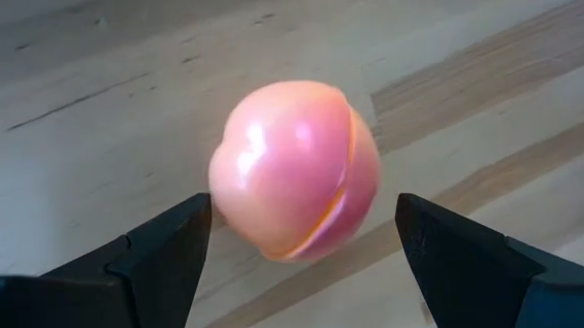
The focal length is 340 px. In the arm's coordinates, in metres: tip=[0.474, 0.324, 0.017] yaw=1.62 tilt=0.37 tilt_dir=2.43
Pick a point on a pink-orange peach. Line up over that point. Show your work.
Pink-orange peach: pixel (294, 170)
Spot straight below the gripper: (312, 211)
Gap right in the image ≈ -0.009 m
Gap up in the image ≈ 0.014 m
Image right, in the arm's axes = (cos(yaw), sin(yaw)) = (cos(1.62), sin(1.62)) = (-0.049, 0.999)
Image up, in the arm's axes = (-sin(yaw), cos(yaw)) = (-0.999, -0.049)
Move = gap right × image right + gap up × image up = -0.009 × (-0.049, 0.999) + 0.014 × (-0.999, -0.049) = (-0.014, -0.010) m
New position = tip + move = (0.474, 0.324) + (-0.014, -0.010) = (0.460, 0.314) m
Length of the move = √((-0.014)² + (-0.010)²) = 0.017 m
Already lined up (within 0.02 m)? 0.017 < 0.02, so yes
